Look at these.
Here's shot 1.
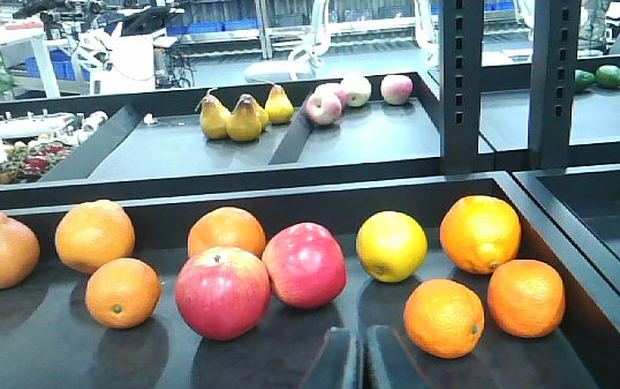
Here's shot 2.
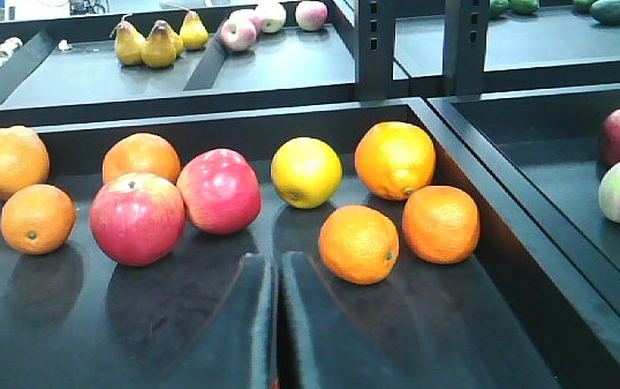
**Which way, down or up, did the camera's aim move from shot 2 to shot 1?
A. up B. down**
A

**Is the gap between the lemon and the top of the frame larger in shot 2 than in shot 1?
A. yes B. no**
B

